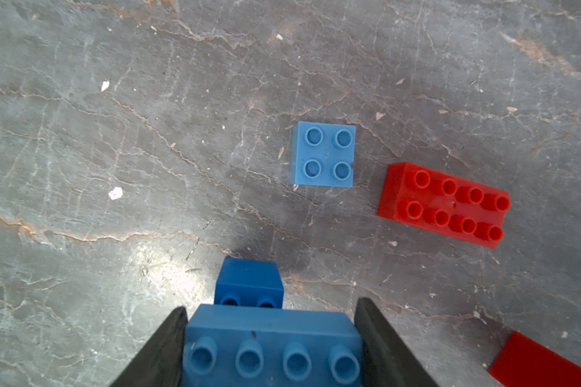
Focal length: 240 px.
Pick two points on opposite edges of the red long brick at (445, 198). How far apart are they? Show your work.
Physical span ~ 3.0 cm
Edges: (436, 232), (452, 176)
Span in the image = sqrt((452 - 436)**2 + (232 - 176)**2) = 58 px
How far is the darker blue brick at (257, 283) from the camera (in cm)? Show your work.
Physical span ~ 3.2 cm
Edges: (217, 280), (283, 286)
Span in the image = sqrt((283 - 217)**2 + (286 - 280)**2) = 66 px
Depth = focal length * physical span / span in the image = 240 * 3.2 / 66 = 11.6 cm
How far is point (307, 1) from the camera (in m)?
0.150
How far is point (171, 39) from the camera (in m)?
0.145
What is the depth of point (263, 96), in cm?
14.9
